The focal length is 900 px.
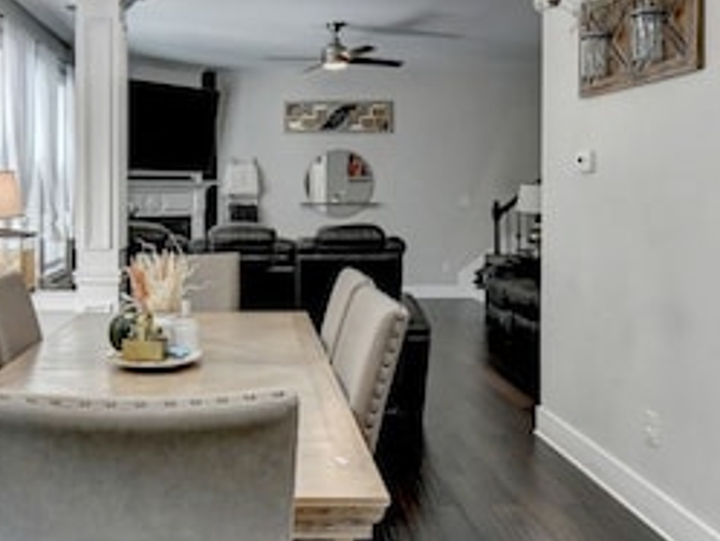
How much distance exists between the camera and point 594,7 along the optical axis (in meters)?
4.16

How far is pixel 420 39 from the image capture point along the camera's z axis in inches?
358

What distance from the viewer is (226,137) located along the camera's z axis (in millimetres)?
10632

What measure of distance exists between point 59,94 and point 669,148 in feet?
21.4

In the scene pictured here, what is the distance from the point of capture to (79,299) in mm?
4637

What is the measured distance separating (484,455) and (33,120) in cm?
468

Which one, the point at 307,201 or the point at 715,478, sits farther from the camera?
the point at 307,201

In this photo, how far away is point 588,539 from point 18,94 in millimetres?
5126

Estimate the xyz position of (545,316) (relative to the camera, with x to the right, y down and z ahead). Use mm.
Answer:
(933, 226, 4983)

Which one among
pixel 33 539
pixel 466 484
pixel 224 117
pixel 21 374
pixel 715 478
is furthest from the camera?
pixel 224 117

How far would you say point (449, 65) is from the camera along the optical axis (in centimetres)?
1057

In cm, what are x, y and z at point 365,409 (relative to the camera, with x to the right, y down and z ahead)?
(0, 35, 239)

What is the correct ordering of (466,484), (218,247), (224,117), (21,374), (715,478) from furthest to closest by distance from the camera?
(224,117)
(218,247)
(466,484)
(715,478)
(21,374)

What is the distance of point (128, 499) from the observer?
1.41 m

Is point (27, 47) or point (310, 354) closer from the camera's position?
point (310, 354)

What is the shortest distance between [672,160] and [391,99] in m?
7.39

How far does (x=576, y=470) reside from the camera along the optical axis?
14.6ft

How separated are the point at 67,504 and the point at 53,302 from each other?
11.5 ft

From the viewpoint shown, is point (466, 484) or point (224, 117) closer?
point (466, 484)

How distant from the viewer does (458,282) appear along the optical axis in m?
11.0

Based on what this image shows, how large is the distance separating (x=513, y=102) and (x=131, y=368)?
29.2 ft

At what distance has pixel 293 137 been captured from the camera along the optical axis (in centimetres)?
1070

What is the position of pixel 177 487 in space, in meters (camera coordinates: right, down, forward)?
(-0.29, 0.34, 1.42)
